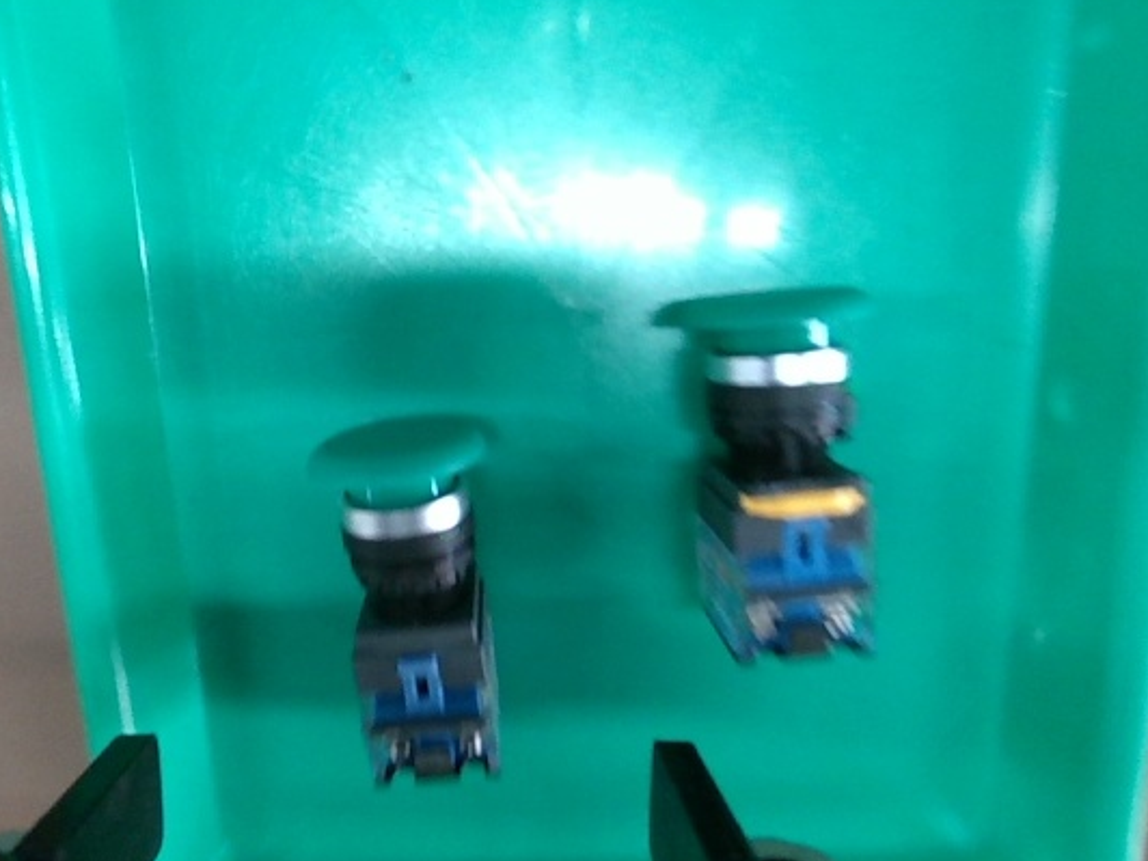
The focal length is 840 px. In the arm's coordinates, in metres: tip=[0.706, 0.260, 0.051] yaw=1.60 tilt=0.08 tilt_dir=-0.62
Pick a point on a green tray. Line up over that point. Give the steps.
Green tray: pixel (326, 186)
Spot straight below the gripper: (423, 712)
Error right in the image ~ -0.024 m
Error up in the image ~ 0.117 m
Image right, in the arm's axes = (cos(yaw), sin(yaw)) = (cos(1.60), sin(1.60)) = (-0.029, 1.000)
Image up, in the arm's axes = (-sin(yaw), cos(yaw)) = (-1.000, -0.029)
Move = error right * image right + error up * image up = -0.024 * (-0.029, 1.000) + 0.117 * (-1.000, -0.029) = (-0.116, -0.027) m
Target = tip + move = (0.706, 0.260) + (-0.116, -0.027) = (0.590, 0.233) m
Distance to move = sqrt((-0.116)**2 + (-0.027)**2) = 0.119 m
Lined up before moving (within 0.02 m)? 0.119 >= 0.02, so no
